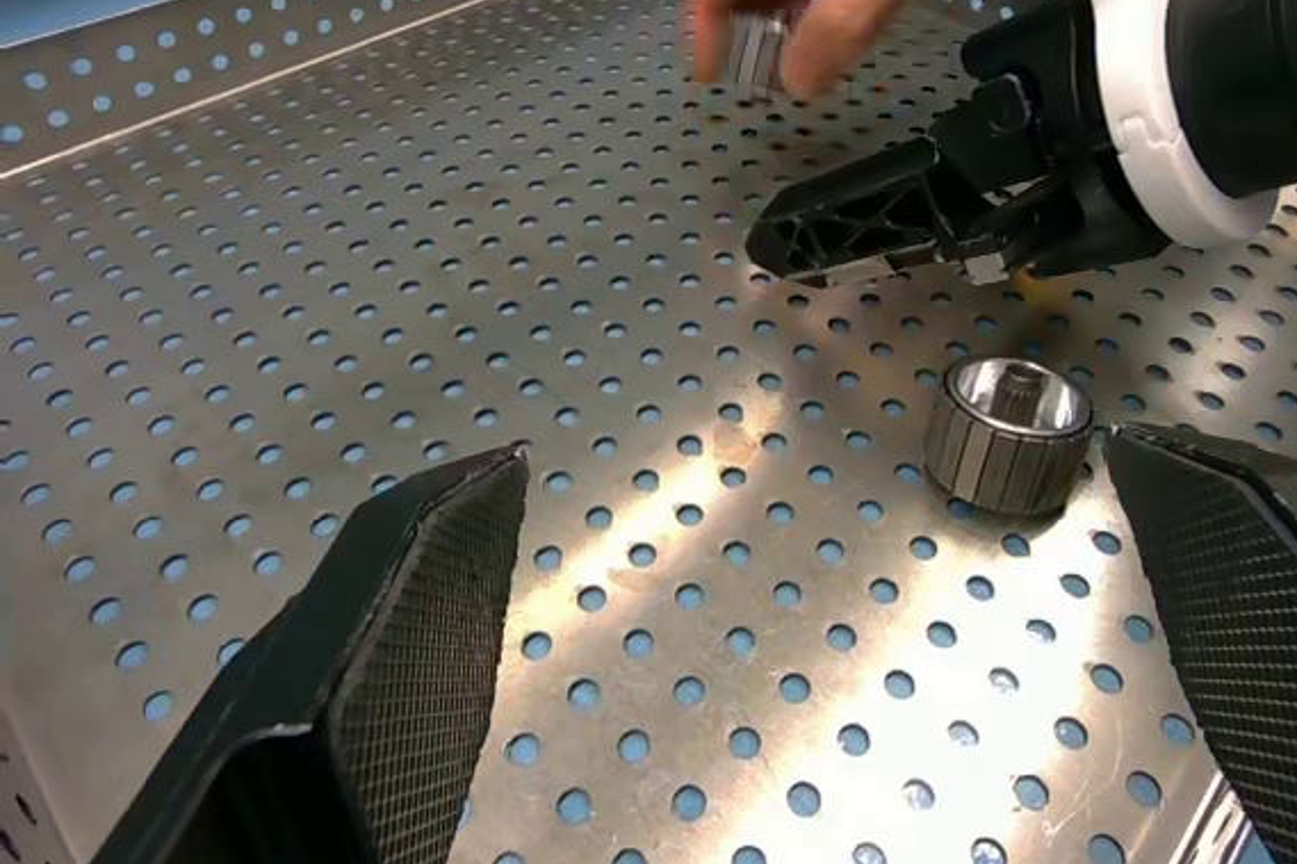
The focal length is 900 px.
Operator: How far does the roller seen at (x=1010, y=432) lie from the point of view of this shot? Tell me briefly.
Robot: The roller seen at (x=1010, y=432) sits 20 cm from the camera.
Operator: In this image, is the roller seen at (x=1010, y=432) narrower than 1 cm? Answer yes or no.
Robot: No
